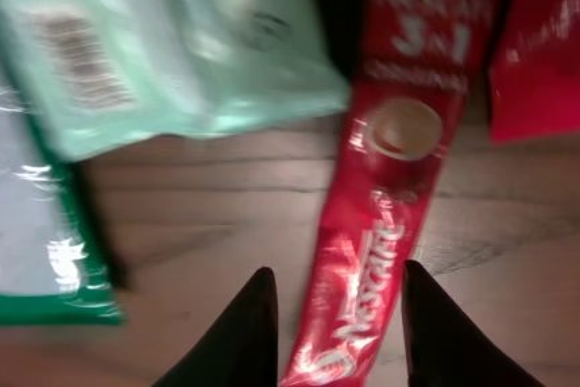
Okay, and how long is the barcode at (65, 28), in millimeters?
=> 25mm
For this image, determine the depth of the barcode at (65, 28).
(1) 99mm (2) 65mm
=> (1)
